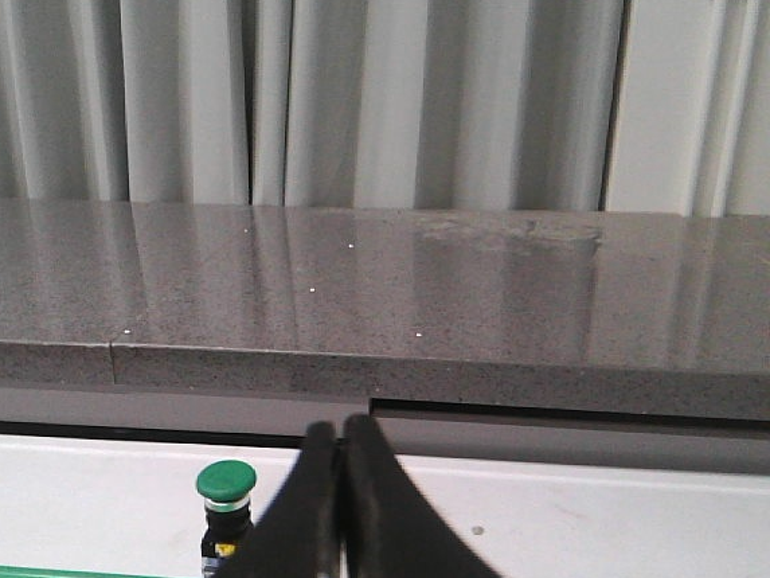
[request] Is the green button inside 20 centimeters of the manipulator's finger tips? Return a boolean.
[reply] False
